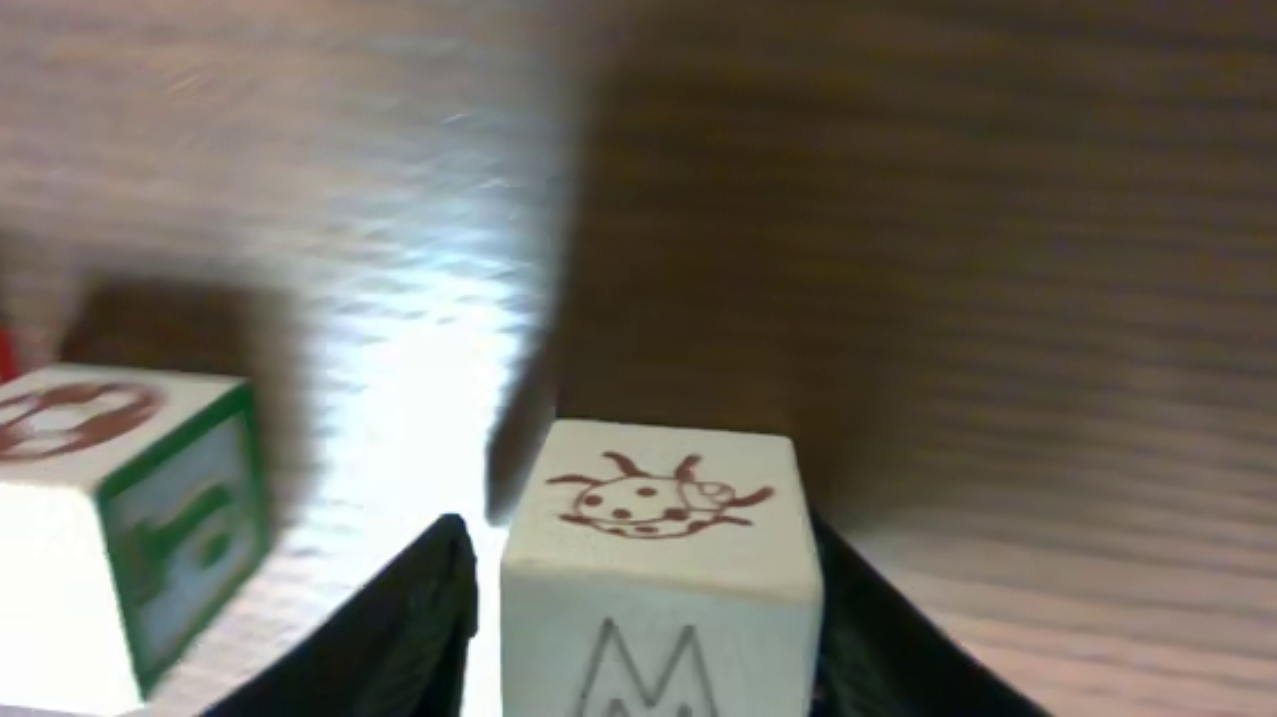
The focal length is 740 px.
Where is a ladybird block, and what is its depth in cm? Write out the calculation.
Location: (656, 558)
Endpoints: (503, 568), (818, 568)
Span in pixels = 818 − 503 = 315 px
Real span ≈ 3.1 cm
Distance from the camera = focal length × real span ÷ span in pixels = 740 × 3.1 ÷ 315 = 7.3 cm
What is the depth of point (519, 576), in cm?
7.1
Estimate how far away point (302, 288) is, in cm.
9.7
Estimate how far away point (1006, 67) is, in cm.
8.0
